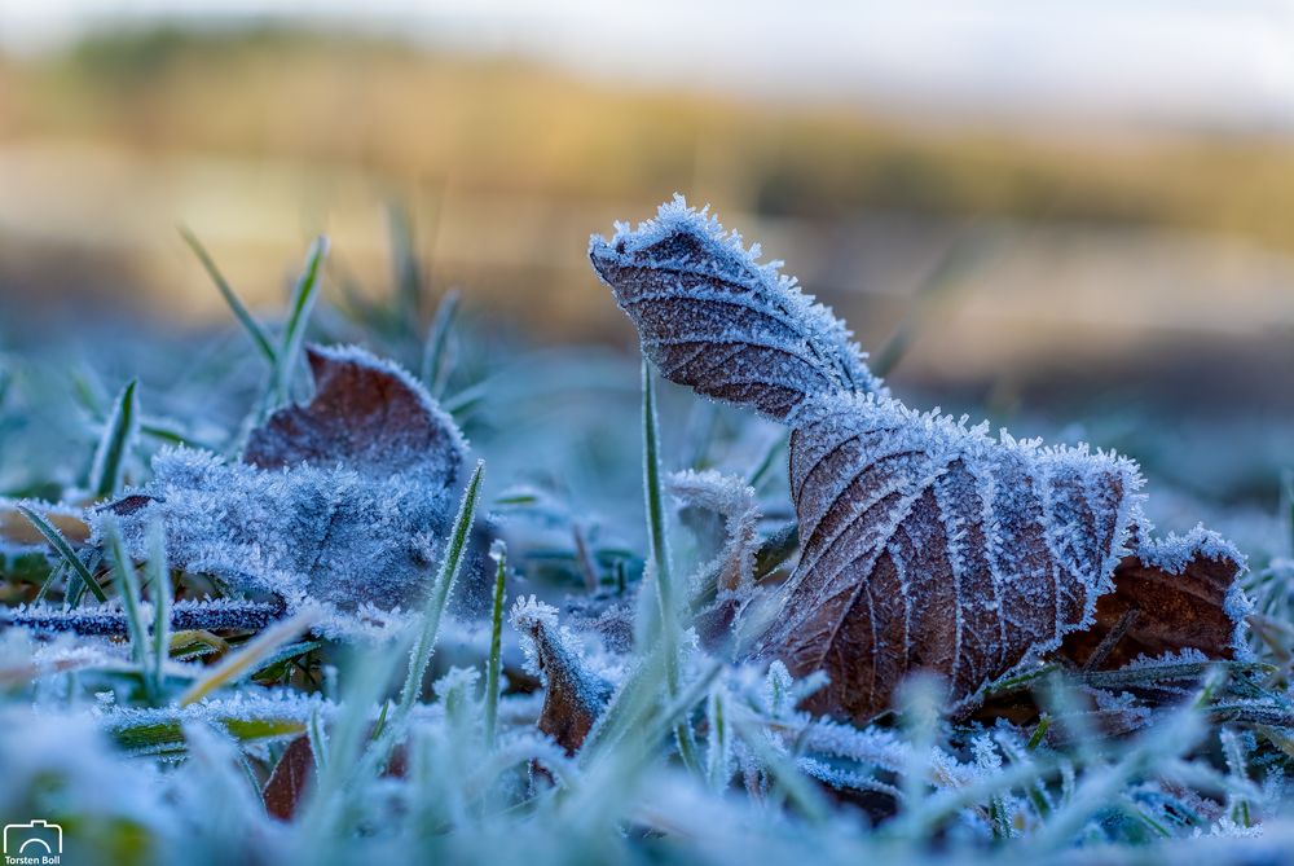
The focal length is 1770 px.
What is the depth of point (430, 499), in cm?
21.6
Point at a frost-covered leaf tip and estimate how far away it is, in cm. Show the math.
Location: (726, 313)
Opposite edges: (594, 236), (871, 391)
Size in the image = sqrt((871 - 594)^2 + (391 - 236)^2) = 317 px
Physical size ≈ 3.5 cm
Distance = focal length * physical size / size in the image = 1770 * 3.5 / 317 = 19.5 cm
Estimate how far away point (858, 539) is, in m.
0.191
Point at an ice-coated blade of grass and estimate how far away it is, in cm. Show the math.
Location: (663, 550)
Opposite edges: (643, 356), (690, 768)
Size in the image = sqrt((690 - 643)^2 + (768 - 356)^2) = 415 px
Physical size ≈ 4.2 cm
Distance = focal length * physical size / size in the image = 1770 * 4.2 / 415 = 17.9 cm
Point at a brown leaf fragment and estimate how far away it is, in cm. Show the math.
Location: (911, 499)
Opposite edges: (590, 255), (1222, 654)
Size in the image = sqrt((1222 - 590)^2 + (654 - 255)^2) = 747 px
Physical size ≈ 8.1 cm
Distance = focal length * physical size / size in the image = 1770 * 8.1 / 747 = 19.2 cm
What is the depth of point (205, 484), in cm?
20.9
